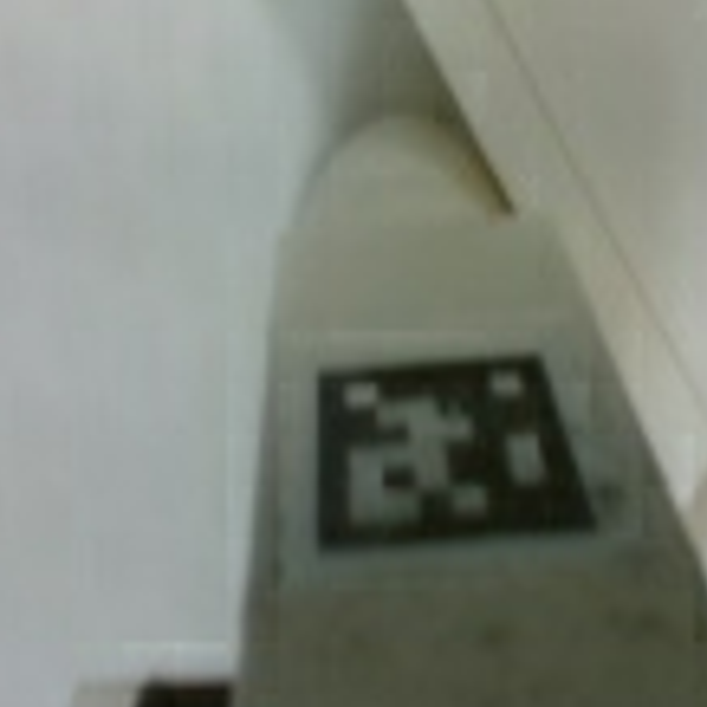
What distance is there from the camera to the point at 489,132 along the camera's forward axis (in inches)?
4.49

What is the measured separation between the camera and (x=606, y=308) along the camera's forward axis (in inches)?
4.64

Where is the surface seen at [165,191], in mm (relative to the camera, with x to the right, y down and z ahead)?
(-26, -12, 140)

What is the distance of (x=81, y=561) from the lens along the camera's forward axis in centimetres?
15.0

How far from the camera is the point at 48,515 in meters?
0.15

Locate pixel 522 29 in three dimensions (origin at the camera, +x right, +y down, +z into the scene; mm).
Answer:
(19, -20, 112)

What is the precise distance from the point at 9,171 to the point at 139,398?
2.5 centimetres

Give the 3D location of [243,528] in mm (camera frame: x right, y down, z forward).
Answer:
(-16, 14, 149)

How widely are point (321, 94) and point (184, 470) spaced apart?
0.04 m

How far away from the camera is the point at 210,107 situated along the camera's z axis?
138 mm

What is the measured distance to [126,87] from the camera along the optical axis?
0.452 ft

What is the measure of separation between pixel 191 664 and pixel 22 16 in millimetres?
57

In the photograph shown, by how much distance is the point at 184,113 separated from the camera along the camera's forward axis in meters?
0.14

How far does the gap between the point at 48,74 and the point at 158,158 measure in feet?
0.05

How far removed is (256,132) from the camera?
0.14 m

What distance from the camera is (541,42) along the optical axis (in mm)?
112

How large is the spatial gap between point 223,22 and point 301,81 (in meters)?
0.01
